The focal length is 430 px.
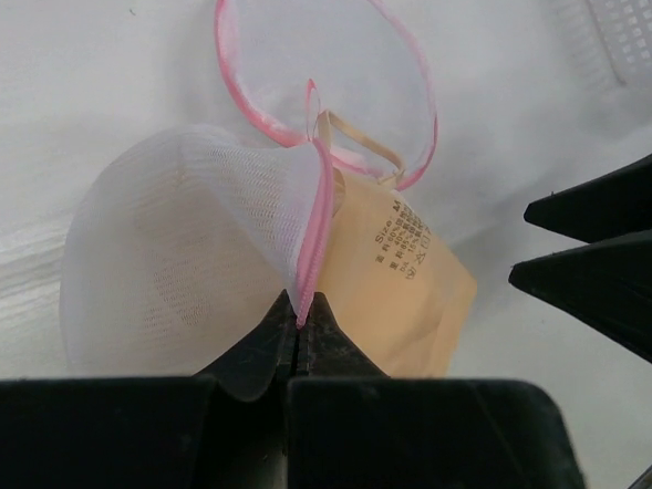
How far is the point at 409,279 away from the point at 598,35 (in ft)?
1.22

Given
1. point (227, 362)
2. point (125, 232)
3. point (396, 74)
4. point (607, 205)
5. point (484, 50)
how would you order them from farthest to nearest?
point (484, 50) > point (396, 74) > point (607, 205) > point (125, 232) > point (227, 362)

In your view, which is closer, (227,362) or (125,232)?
(227,362)

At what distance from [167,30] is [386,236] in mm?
175

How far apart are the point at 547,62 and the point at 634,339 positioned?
279 millimetres

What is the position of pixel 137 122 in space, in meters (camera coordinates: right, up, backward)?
(-0.104, 0.067, -0.237)

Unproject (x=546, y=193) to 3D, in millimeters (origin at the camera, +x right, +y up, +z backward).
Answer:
(189, 44, -372)

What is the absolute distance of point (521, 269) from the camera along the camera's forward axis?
20.9 centimetres

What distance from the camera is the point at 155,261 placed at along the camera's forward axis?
205 mm

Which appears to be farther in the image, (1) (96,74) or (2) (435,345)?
(1) (96,74)

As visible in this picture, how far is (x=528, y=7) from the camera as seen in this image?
1.216 ft

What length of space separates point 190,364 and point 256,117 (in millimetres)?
147

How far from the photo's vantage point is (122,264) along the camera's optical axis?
0.682ft

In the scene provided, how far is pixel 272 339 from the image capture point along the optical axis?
98 millimetres

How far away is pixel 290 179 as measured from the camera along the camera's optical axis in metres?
0.15

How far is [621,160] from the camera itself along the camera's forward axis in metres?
0.42

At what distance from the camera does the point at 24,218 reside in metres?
0.21

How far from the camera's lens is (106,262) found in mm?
209

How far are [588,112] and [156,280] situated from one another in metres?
0.40

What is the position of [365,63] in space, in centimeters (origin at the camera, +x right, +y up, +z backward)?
(2.7, 12.5, -30.0)

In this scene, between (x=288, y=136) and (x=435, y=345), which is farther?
(x=288, y=136)

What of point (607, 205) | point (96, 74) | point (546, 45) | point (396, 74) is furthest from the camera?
point (546, 45)

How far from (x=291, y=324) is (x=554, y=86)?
1.239ft
